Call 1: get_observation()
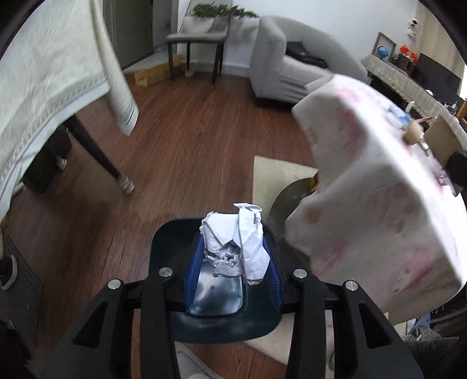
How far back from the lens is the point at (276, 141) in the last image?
896mm.

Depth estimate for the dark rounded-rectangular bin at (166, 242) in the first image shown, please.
339mm.

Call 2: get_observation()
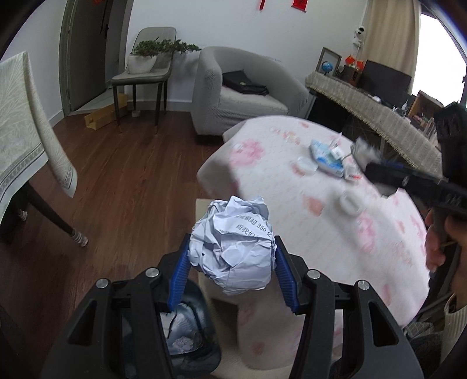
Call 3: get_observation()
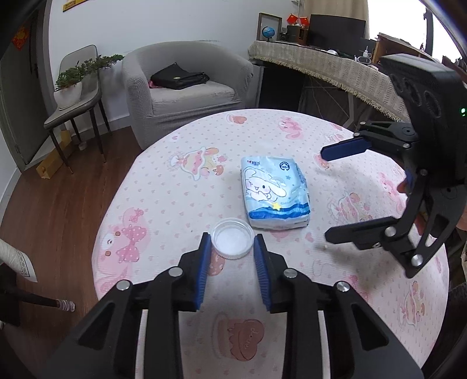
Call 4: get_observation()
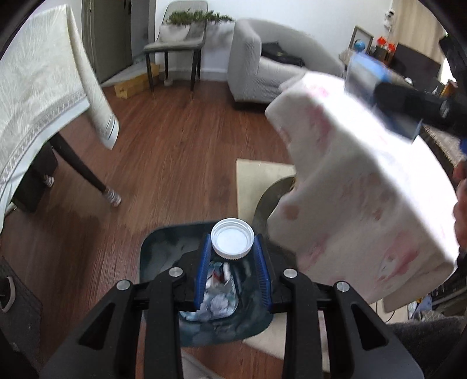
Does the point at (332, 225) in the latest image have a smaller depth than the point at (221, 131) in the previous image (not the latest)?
Yes.

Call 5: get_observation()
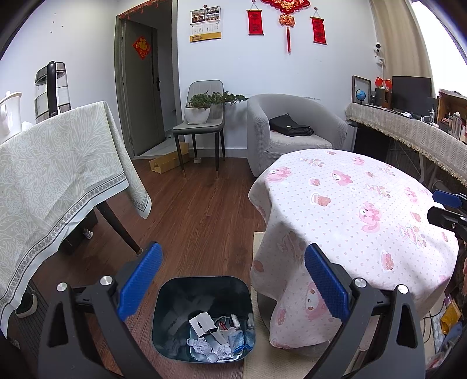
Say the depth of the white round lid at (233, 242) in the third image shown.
129mm.

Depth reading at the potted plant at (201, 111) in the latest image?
1317mm.

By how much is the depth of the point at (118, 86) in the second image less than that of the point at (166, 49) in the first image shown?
767mm.

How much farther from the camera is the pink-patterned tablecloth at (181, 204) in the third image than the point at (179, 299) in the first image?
90mm.

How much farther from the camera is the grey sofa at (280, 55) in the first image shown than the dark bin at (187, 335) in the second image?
305mm.

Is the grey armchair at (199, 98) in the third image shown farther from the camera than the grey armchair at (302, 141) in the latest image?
No.

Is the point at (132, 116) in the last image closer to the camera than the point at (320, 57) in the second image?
No.

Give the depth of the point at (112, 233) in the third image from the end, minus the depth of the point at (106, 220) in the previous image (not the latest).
-446mm.

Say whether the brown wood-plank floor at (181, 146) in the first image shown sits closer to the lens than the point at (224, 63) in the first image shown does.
Yes.

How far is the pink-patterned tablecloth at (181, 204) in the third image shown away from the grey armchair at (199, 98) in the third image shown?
840mm.

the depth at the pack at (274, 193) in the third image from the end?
150mm.

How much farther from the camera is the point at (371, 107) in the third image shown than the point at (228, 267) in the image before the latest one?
269mm.

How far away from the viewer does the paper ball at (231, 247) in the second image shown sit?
93mm.

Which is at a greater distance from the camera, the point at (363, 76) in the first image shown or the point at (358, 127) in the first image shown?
The point at (363, 76) in the first image shown.

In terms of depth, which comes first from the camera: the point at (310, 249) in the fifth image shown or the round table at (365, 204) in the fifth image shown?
The point at (310, 249) in the fifth image shown.

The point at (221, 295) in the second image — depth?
258mm.

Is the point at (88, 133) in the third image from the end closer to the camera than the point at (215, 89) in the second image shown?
No.

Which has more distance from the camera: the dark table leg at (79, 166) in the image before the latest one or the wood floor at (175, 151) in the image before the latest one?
The wood floor.

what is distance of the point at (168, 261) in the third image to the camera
116mm.

